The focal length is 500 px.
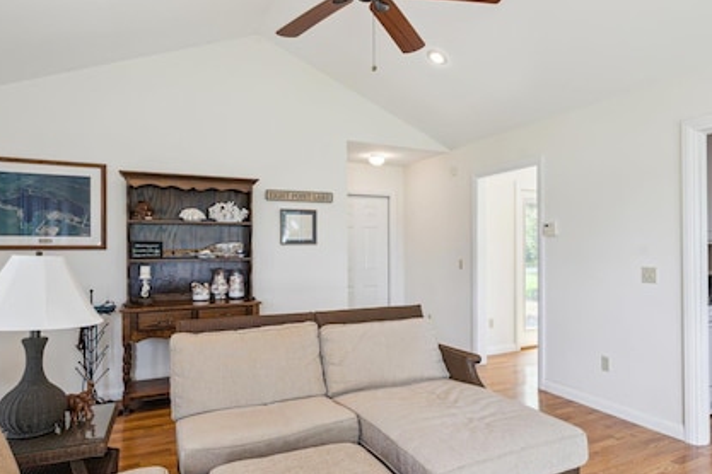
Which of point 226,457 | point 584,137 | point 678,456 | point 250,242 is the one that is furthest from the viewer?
point 250,242

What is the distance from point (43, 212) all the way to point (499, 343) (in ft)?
15.2

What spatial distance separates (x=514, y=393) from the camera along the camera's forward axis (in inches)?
164

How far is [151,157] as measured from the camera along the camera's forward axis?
4.50 m

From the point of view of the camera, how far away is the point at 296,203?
4947mm

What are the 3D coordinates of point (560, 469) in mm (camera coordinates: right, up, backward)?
(859, -975, -1980)

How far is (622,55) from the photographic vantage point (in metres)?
3.06

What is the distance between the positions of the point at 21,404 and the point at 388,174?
4.98 m

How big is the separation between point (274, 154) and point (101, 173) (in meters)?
1.42

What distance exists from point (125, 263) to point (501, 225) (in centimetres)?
388

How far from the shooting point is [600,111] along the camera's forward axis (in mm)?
3632

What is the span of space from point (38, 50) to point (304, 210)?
2.32 m

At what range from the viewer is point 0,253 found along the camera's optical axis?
4127mm

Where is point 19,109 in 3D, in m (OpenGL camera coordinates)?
(-2.55, 0.97, -4.19)

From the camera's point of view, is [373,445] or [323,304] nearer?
[373,445]

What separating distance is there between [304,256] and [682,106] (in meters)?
3.40

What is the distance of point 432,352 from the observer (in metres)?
2.99

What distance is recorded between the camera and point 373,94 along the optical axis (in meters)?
5.01

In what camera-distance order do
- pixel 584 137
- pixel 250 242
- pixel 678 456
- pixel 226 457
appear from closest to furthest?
pixel 226 457 → pixel 678 456 → pixel 584 137 → pixel 250 242

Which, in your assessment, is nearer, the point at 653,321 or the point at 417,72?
the point at 653,321

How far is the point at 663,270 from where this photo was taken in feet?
10.3

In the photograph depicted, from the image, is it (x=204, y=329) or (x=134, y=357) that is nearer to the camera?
(x=204, y=329)

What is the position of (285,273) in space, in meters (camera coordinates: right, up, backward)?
(-0.65, -0.36, -4.90)
